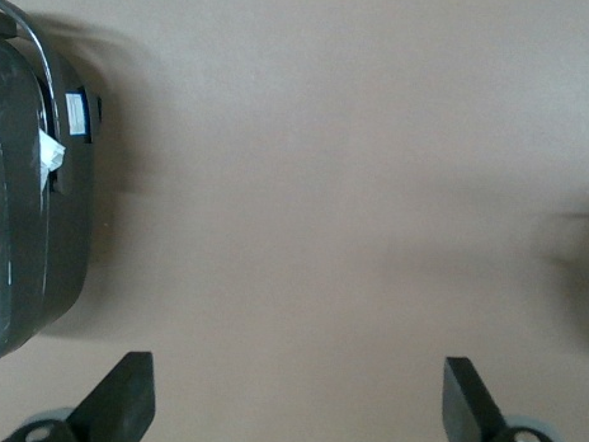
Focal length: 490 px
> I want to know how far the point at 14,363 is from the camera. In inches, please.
Maybe 28.2 in.
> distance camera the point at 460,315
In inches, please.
Somewhere near 25.3 in.
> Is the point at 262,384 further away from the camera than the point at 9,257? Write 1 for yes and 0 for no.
1
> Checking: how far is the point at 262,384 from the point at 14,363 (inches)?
Roughly 13.6 in in a straight line.
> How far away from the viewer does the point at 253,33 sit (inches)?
It's about 23.4 in away.
